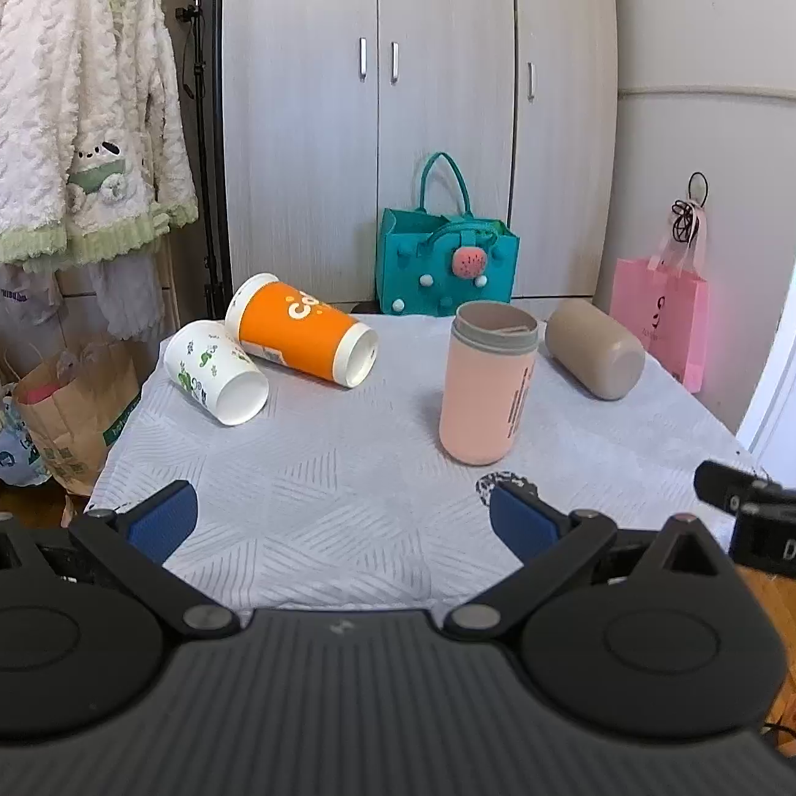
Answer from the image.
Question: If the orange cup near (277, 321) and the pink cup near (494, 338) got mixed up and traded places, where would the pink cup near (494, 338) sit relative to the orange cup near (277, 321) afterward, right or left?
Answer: left

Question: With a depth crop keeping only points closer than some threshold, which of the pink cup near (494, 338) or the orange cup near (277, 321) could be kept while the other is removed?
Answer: the pink cup

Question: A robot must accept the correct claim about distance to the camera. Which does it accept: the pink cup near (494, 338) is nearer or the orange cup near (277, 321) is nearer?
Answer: the pink cup is nearer

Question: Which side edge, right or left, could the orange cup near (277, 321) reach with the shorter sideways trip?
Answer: left

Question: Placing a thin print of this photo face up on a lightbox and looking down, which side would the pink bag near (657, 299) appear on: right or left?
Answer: right

